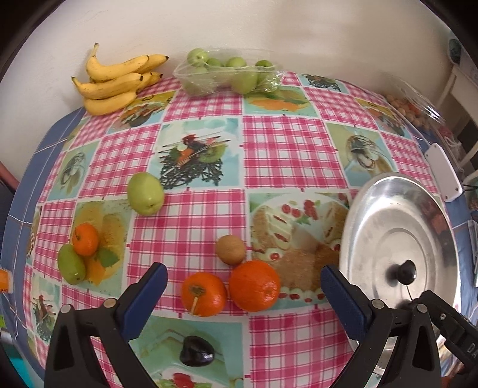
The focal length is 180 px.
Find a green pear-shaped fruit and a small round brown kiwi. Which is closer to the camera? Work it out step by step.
Green pear-shaped fruit: pixel (244, 81), depth ~ 23.6 cm
Small round brown kiwi: pixel (229, 247), depth ~ 14.4 cm
Compare the depths: 14.4 < 23.6
Closer to the camera: small round brown kiwi
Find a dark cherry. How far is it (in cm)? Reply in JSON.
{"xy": [198, 352], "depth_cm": 10.9}
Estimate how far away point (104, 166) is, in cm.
21.2
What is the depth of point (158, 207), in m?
0.166
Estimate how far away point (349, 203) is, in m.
0.183
